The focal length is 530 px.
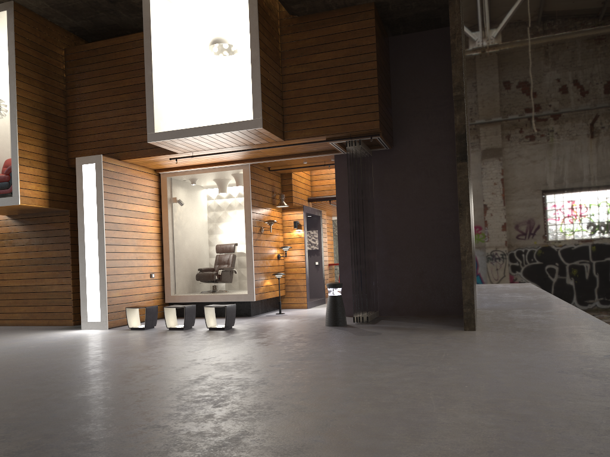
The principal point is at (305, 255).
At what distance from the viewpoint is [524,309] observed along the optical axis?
9729 mm

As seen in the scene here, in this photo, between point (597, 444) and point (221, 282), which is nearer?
point (597, 444)

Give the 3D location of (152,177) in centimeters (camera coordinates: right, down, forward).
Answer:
(-310, -158, 1072)

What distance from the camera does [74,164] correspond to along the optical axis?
33.1 feet

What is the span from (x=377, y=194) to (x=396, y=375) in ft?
18.1

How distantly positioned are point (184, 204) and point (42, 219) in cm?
282

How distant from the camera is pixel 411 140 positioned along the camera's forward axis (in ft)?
31.1

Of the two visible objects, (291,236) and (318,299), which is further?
(318,299)

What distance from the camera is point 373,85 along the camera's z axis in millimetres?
8270

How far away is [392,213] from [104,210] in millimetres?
5126

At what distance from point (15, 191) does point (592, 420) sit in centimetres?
914

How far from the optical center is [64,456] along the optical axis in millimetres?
2937

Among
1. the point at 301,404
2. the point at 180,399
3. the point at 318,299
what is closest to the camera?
the point at 301,404

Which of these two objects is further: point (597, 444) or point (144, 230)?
point (144, 230)

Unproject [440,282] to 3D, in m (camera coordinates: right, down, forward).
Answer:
(2.39, 0.50, 9.30)

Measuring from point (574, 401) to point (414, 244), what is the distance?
598 cm

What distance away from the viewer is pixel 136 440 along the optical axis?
3165 mm

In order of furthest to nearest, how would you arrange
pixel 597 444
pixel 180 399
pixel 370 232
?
pixel 370 232 → pixel 180 399 → pixel 597 444

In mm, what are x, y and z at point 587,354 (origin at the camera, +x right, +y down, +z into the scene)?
(2803, 990, 5243)

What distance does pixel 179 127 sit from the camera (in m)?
9.15

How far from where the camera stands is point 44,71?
31.8ft

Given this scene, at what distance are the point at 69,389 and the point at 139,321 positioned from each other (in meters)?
4.79

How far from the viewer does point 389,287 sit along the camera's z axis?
959cm
